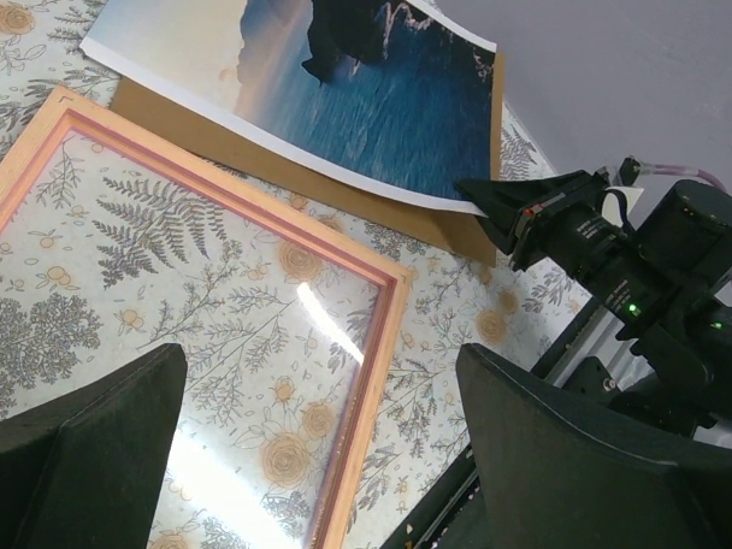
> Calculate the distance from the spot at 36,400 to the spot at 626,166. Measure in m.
I get 0.545 metres.
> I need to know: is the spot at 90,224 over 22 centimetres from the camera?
yes
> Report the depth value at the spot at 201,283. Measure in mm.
410 millimetres or so.
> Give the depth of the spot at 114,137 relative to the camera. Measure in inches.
Depth: 15.7 inches.
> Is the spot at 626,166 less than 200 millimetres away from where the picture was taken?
no
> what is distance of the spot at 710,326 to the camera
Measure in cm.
The camera is 40.4 centimetres from the spot at 710,326.
